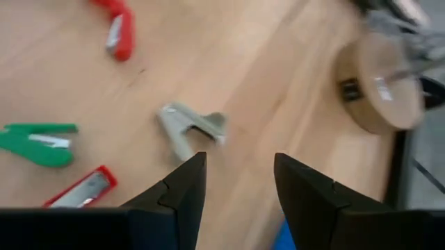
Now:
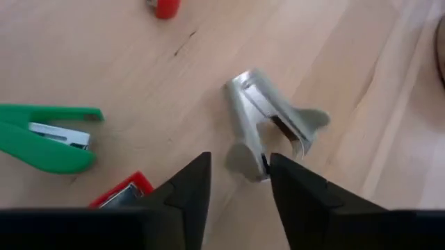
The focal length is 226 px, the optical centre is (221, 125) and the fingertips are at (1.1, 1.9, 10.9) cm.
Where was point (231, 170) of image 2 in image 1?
[167, 163]
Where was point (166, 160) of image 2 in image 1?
[124, 157]
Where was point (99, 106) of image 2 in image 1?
[77, 122]
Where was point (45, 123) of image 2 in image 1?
[40, 134]
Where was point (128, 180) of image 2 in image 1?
[96, 171]
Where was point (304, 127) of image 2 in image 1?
[215, 127]
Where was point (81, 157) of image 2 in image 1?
[64, 155]
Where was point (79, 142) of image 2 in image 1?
[62, 146]
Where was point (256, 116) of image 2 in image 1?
[180, 128]
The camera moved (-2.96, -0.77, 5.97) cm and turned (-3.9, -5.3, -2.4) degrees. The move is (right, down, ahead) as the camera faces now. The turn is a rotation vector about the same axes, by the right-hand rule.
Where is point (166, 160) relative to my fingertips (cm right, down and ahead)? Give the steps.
Match in image 1: (124, 157)
Lens distortion: small
Without the rotation = (124, 157) rotated by (3.9, 5.3, 2.4) degrees = (148, 137)
Parallax in y = 137 − 160 = -23 px
Pixels from centre = 137 − 125 = 12 px
Depth = (focal length × move down − pixels from centre × move ahead) ÷ parallax = (226 × (-0.77) − 12 × 5.97) ÷ (-23) = (-174.02 − 71.64) ÷ (-23) = -245.66 ÷ (-23) = 10.7 cm
Right of the camera = (x − centre x) × depth ÷ focal length = (166 − 221) × 10.7 ÷ 226 = -2.6 cm
Down from the camera = (y − centre y) × depth ÷ focal length = (160 − 125) × 10.7 ÷ 226 = 1.7 cm
Offset = (right, down, depth) − fingertips = (-2.6, 1.7, 10.7) − (1.1, 1.9, 10.9) = (-3.7, -0.2, -0.2) cm
If I closed now, would that point be between the fingertips? maybe
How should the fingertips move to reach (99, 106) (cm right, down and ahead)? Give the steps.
Match in image 1: (77, 122)
Lens distortion: small
Without the rotation = (77, 122) rotated by (3.9, 5.3, 2.4) degrees = (105, 102)
Parallax in x = 105 − 99 = 6 px, too small to triangulate
Depth ≈ 10.8 cm
Right of the camera = (x − centre x) × depth ÷ focal length = (99 − 221) × 10.8 ÷ 226 = -5.8 cm
Down from the camera = (y − centre y) × depth ÷ focal length = (106 − 125) × 10.8 ÷ 226 = -0.9 cm
Offset = (right, down, depth) − fingertips = (-5.8, -0.9, 10.8) − (1.1, 1.9, 10.9) = (-6.9, -2.8, -0.1) cm
If I closed now, would that point be between the fingertips? no
